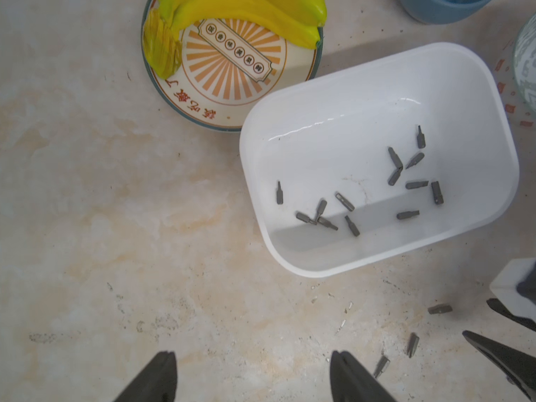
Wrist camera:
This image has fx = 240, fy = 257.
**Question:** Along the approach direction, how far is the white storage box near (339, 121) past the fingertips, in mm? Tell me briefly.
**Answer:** About 230 millimetres, forward only.

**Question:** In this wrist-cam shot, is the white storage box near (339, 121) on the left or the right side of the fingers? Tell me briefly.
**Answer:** Confirmed: right.

